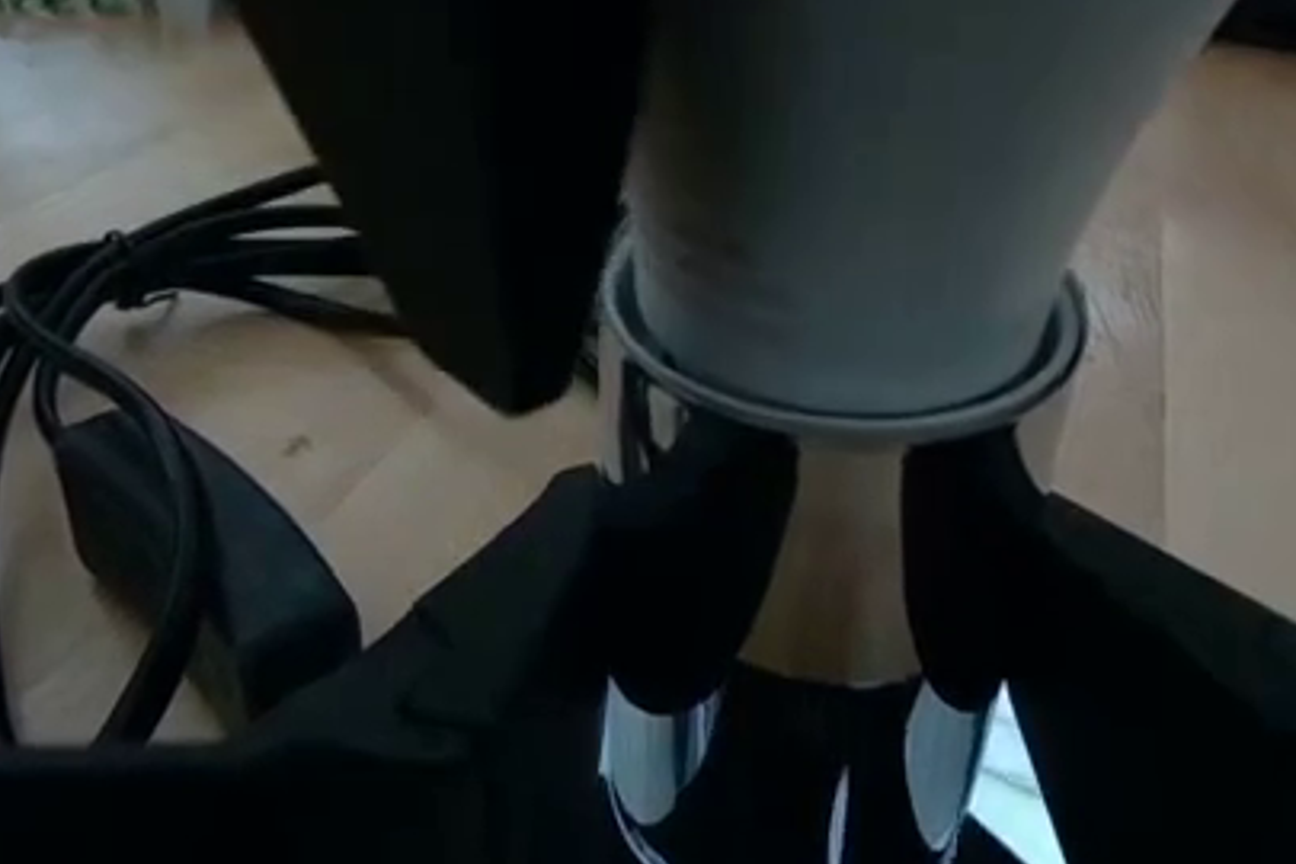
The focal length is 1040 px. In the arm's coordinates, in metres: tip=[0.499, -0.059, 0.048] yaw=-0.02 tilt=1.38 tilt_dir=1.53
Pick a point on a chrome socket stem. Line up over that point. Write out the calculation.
Chrome socket stem: at (817, 555)
Going straight down, the gripper lands at: (747, 805)
Error right in the picture ≈ -0.004 m
Error up in the picture ≈ -0.027 m, after correcting for the viewing angle (in raw pixels, the point is above the landing spot)
Picture right, in the arm's axes = (cos(yaw), sin(yaw)) = (cos(-0.02), sin(-0.02)) = (1.000, -0.020)
Picture up, in the arm's axes = (-sin(yaw), cos(yaw)) = (0.020, 1.000)
Move = error right × picture right + error up × picture up = -0.004 × (1.000, -0.020) + (-0.027) × (0.020, 1.000) = (-0.005, -0.027) m
Target = tip + move = (0.499, -0.059) + (-0.005, -0.027) = (0.494, -0.086) m
Length of the move = √((-0.005)² + (-0.027)²) = 0.027 m
Lined up before moving (within 0.02 m)? 0.027 ≥ 0.02, so no
